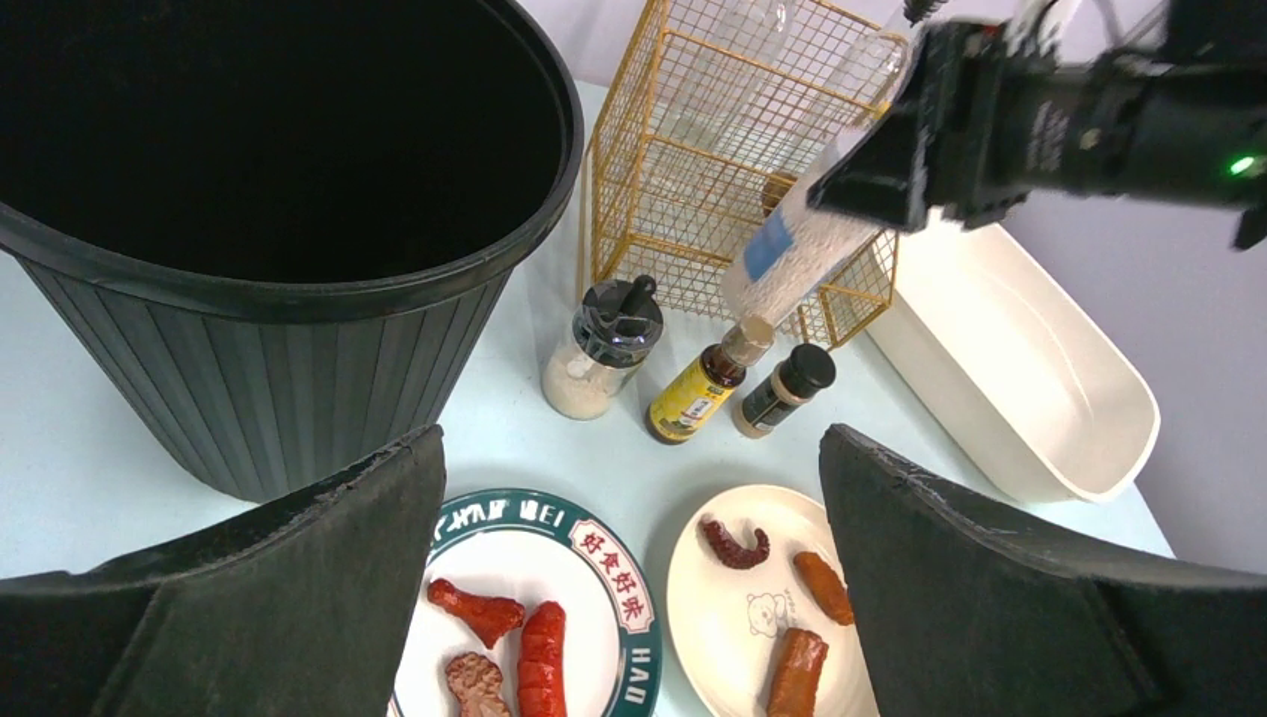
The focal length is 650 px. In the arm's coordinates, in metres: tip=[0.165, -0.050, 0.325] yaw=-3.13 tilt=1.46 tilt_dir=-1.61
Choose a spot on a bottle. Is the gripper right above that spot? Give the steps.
Bottle: at (705, 381)
Going straight down, the gripper lands at: (451, 652)
Gap right in the image ≈ 0.145 m
Gap up in the image ≈ 0.179 m
Image right, in the arm's axes = (cos(yaw), sin(yaw)) = (cos(-3.13), sin(-3.13)) = (-1.000, -0.012)
Image up, in the arm's axes = (-sin(yaw), cos(yaw)) = (0.012, -1.000)
Move = gap right × image right + gap up × image up = 0.145 × (-1.000, -0.012) + 0.179 × (0.012, -1.000) = (-0.143, -0.181) m
New position = tip + move = (0.165, -0.050) + (-0.143, -0.181) = (0.022, -0.231) m
Length of the move = √((-0.143)² + (-0.181)²) = 0.231 m
Lined up (within 0.02 m)? 0.231 ≥ 0.02, so no
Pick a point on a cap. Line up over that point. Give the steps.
Cap: at (807, 372)
Going straight down, the gripper lands at: (451, 652)
Gap right in the image ≈ 0.234 m
Gap up in the image ≈ 0.204 m
Image right, in the arm's axes = (cos(yaw), sin(yaw)) = (cos(-3.13), sin(-3.13)) = (-1.000, -0.012)
Image up, in the arm's axes = (-sin(yaw), cos(yaw)) = (0.012, -1.000)
Move = gap right × image right + gap up × image up = 0.234 × (-1.000, -0.012) + 0.204 × (0.012, -1.000) = (-0.232, -0.207) m
New position = tip + move = (0.165, -0.050) + (-0.232, -0.207) = (-0.067, -0.257) m
Length of the move = √((-0.232)² + (-0.207)²) = 0.311 m
Lined up already (within 0.02 m)? 0.311 ≥ 0.02, so no
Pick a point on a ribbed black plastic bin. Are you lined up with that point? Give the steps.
Ribbed black plastic bin: at (287, 165)
Going straight down, the gripper lands at: (451, 652)
Gap right in the image ≈ -0.153 m
Gap up in the image ≈ 0.252 m
Image right, in the arm's axes = (cos(yaw), sin(yaw)) = (cos(-3.13), sin(-3.13)) = (-1.000, -0.012)
Image up, in the arm's axes = (-sin(yaw), cos(yaw)) = (0.012, -1.000)
Move = gap right × image right + gap up × image up = -0.153 × (-1.000, -0.012) + 0.252 × (0.012, -1.000) = (0.156, -0.250) m
New position = tip + move = (0.165, -0.050) + (0.156, -0.250) = (0.321, -0.300) m
Length of the move = √(0.156² + (-0.250)²) = 0.295 m
Lined up (within 0.02 m)? 0.295 ≥ 0.02, so no
